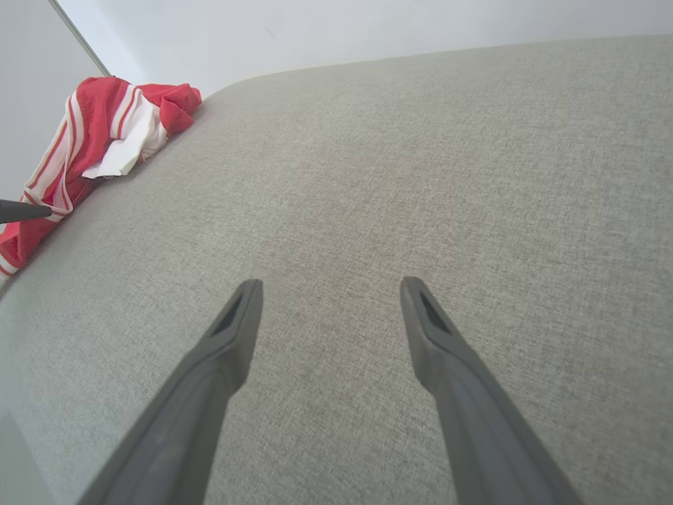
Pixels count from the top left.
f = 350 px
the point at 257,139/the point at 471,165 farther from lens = The point at 257,139
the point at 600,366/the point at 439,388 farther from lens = The point at 600,366
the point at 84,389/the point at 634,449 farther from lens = The point at 84,389
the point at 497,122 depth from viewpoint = 0.205 m
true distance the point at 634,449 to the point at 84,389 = 0.270 m
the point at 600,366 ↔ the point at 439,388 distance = 0.065 m
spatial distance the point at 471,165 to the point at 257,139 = 0.198 m
